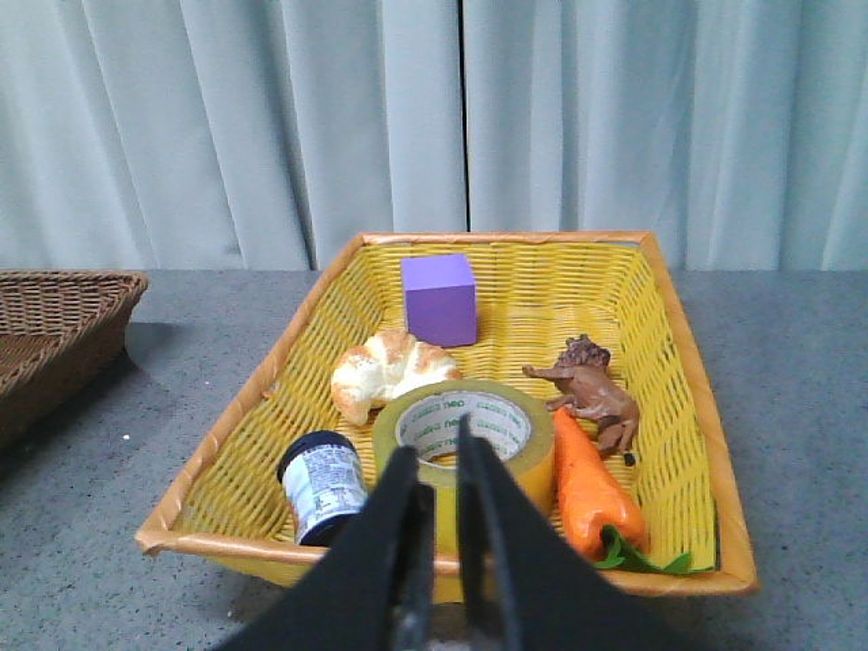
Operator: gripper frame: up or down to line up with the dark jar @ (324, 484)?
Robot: For pointing at the dark jar @ (324, 484), the required vertical shift in the gripper's frame is down.
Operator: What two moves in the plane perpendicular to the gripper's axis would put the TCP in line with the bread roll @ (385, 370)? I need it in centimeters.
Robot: The sideways and vertical offset from the gripper's axis to the bread roll @ (385, 370) is 3.8 cm left and 14.6 cm down.
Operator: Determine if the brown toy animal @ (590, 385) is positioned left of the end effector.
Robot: No.
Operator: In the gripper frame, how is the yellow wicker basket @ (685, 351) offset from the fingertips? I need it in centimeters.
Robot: It's 16.3 cm right, 10.9 cm down and 30.6 cm forward in the gripper's frame.
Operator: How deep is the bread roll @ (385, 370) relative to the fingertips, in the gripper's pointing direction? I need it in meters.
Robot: About 0.351 m, forward only.
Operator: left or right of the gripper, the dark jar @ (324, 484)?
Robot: The answer is left.
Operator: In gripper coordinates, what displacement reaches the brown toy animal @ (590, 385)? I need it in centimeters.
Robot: Measured from the fingertips in gripper coordinates, the brown toy animal @ (590, 385) lies 10.8 cm right, 14.5 cm down and 32.6 cm forward.
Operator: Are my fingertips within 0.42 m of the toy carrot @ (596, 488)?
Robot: Yes.
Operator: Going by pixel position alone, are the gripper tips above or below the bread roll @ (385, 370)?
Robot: In the frame, the gripper tips are below the bread roll @ (385, 370).
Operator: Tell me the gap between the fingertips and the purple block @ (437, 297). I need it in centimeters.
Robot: About 43.8 cm from the purple block @ (437, 297).
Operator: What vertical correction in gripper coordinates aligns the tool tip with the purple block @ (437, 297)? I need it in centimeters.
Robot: For the arm to point straight at the purple block @ (437, 297), its up/down shift in the end effector's frame is 11.4 cm down.
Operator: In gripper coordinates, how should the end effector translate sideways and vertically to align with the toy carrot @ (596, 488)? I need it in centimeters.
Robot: In the end effector's frame, pointing the fingers straight at the toy carrot @ (596, 488) calls for a shift of 8.5 cm right and 14.5 cm down.
